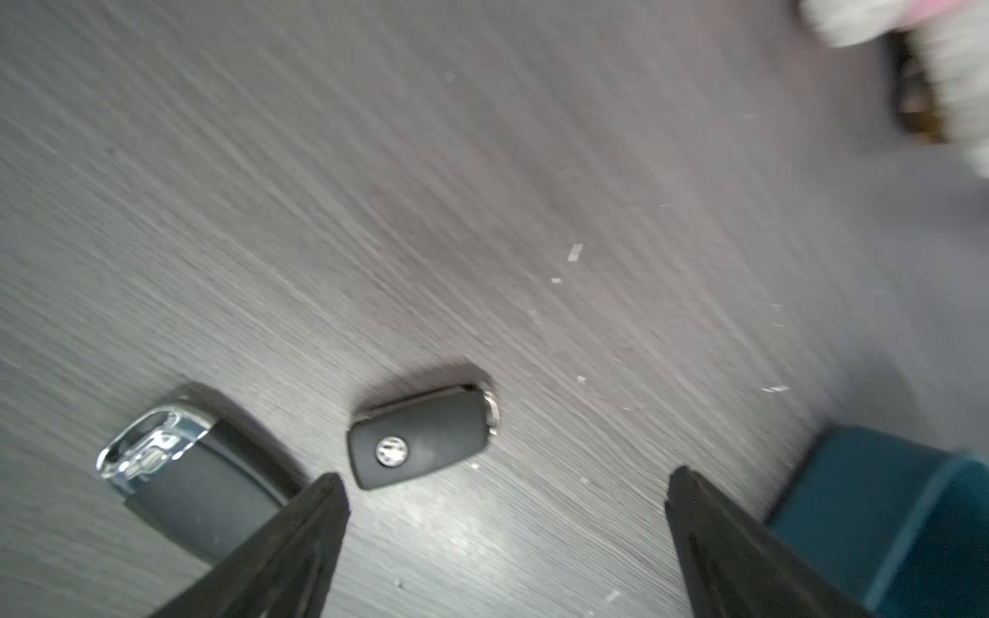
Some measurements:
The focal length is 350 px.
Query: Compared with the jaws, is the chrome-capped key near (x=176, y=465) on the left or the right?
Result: Left
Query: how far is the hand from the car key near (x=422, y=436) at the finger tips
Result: 7.0 cm
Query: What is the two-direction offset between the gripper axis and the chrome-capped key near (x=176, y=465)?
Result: Left by 12.4 cm, then down by 2.5 cm
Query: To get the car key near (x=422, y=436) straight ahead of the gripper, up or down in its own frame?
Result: Down
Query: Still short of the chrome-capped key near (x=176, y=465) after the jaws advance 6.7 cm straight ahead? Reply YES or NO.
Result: NO
